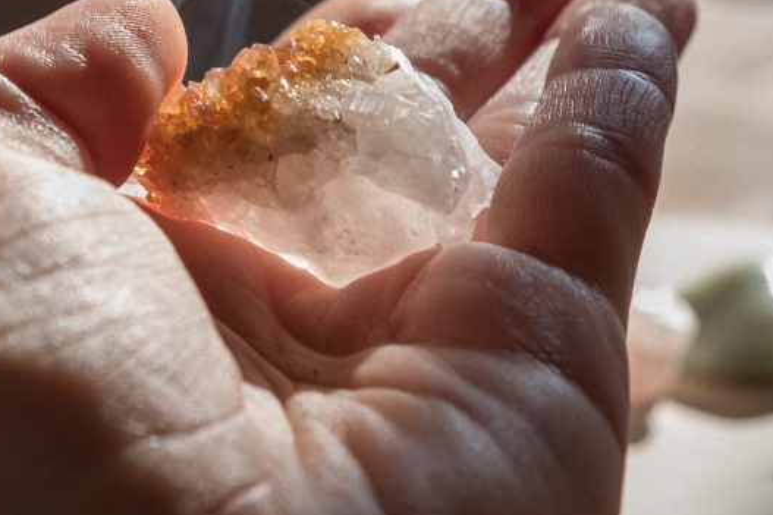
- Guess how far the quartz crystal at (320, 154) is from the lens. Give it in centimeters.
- roughly 27.1 centimeters
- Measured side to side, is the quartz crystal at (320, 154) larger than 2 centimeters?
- yes
